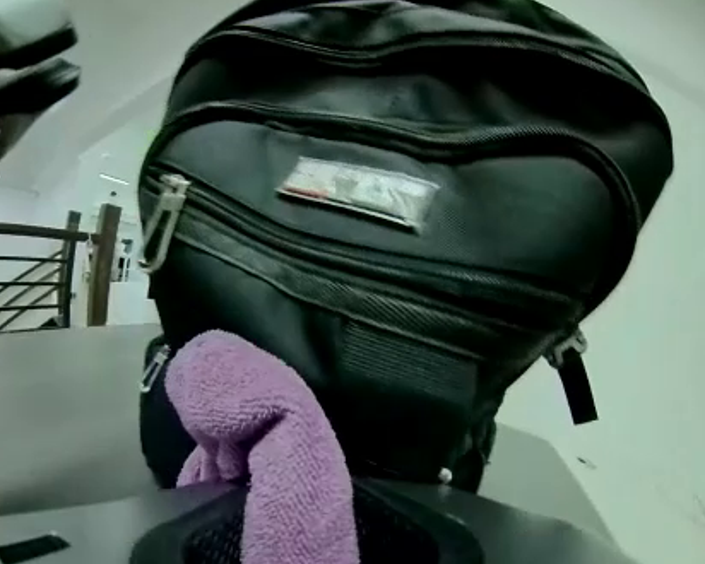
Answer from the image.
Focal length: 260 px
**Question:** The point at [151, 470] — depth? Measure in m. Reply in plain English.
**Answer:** Close to 0.173 m.

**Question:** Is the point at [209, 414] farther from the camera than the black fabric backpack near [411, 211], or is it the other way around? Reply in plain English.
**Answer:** That would be the black fabric backpack near [411, 211].

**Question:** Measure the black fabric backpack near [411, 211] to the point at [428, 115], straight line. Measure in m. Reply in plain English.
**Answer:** Roughly 0.056 m in a straight line.

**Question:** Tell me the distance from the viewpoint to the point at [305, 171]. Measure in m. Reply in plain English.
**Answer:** Approximately 0.109 m.

